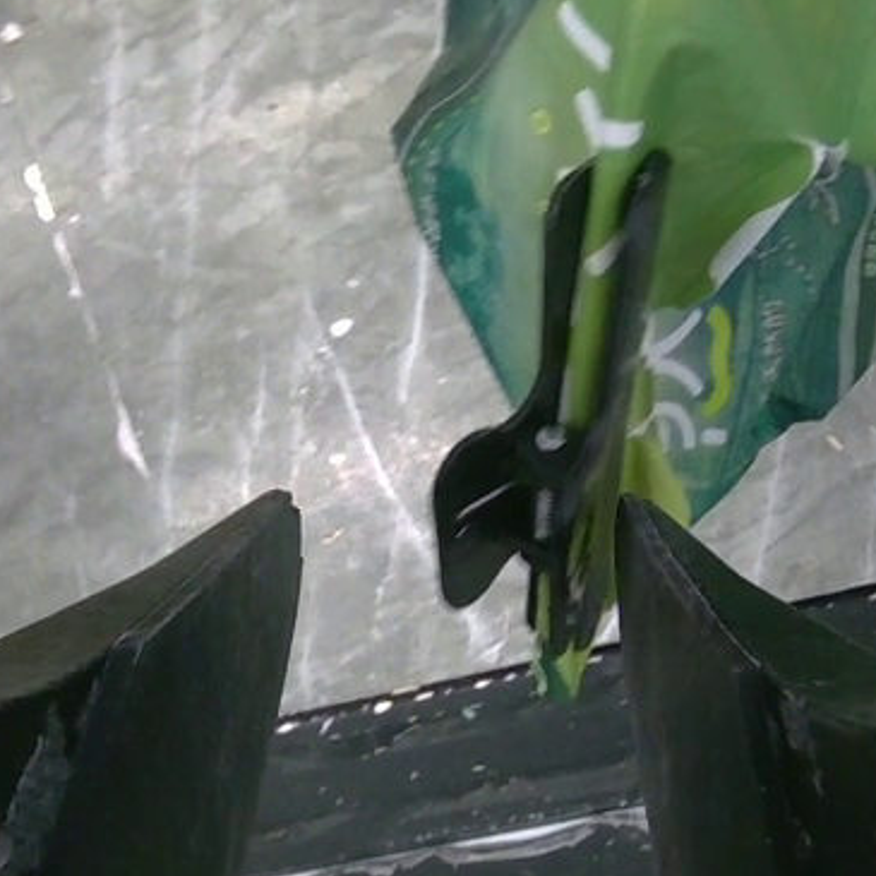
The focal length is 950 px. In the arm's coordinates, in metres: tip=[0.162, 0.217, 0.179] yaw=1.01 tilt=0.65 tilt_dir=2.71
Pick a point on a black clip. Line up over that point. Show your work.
Black clip: pixel (514, 481)
Where the gripper would land: (454, 515)
Error right in the picture ~ 0.010 m
Error up in the picture ~ 0.008 m
Picture right, in the arm's axes = (cos(yaw), sin(yaw)) = (cos(1.01), sin(1.01)) = (0.532, 0.847)
Picture up, in the arm's axes = (-sin(yaw), cos(yaw)) = (-0.847, 0.532)
Move = error right * picture right + error up * picture up = 0.010 * (0.532, 0.847) + 0.008 * (-0.847, 0.532) = (-0.001, 0.013) m
New position = tip + move = (0.162, 0.217) + (-0.001, 0.013) = (0.161, 0.230) m
Length of the move = sqrt((-0.001)**2 + 0.013**2) = 0.013 m
Lined up before the move (within 0.02 m)? 0.013 < 0.02, so yes
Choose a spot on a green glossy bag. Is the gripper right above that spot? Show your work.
Green glossy bag: pixel (788, 8)
Where the gripper would land: (454, 515)
Error right in the picture ~ 0.047 m
Error up in the picture ~ 0.074 m
Picture right, in the arm's axes = (cos(yaw), sin(yaw)) = (cos(1.01), sin(1.01)) = (0.532, 0.847)
Picture up, in the arm's axes = (-sin(yaw), cos(yaw)) = (-0.847, 0.532)
Move = error right * picture right + error up * picture up = 0.047 * (0.532, 0.847) + 0.074 * (-0.847, 0.532) = (-0.038, 0.079) m
New position = tip + move = (0.162, 0.217) + (-0.038, 0.079) = (0.124, 0.296) m
Length of the move = sqrt((-0.038)**2 + 0.079**2) = 0.088 m
Lined up (within 0.02 m)? 0.088 >= 0.02, so no
